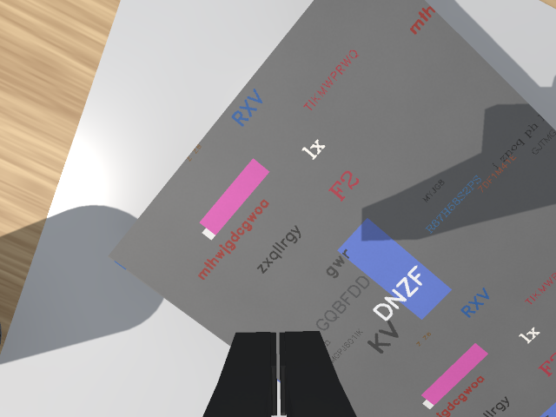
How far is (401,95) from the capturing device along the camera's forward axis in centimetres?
16.6

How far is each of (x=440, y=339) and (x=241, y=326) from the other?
8.2cm

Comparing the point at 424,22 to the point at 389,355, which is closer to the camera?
the point at 424,22

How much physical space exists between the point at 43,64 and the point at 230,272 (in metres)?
0.111

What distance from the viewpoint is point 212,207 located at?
174mm

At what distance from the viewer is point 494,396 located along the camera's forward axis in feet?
0.649

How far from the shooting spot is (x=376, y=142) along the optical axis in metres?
0.170

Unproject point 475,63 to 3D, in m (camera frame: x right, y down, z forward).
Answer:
(0.070, -0.051, 0.164)

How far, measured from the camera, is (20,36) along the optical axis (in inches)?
7.09

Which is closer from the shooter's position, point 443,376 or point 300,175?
point 300,175

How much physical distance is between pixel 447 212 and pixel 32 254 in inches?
6.91

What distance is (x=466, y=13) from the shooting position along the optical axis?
18.2cm

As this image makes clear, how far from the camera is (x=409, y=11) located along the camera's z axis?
159 millimetres

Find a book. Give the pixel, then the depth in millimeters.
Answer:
(373, 216), 177 millimeters

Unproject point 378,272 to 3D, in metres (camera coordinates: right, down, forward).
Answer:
(0.040, 0.025, 0.182)

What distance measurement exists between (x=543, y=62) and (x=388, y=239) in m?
0.096

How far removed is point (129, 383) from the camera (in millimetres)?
218
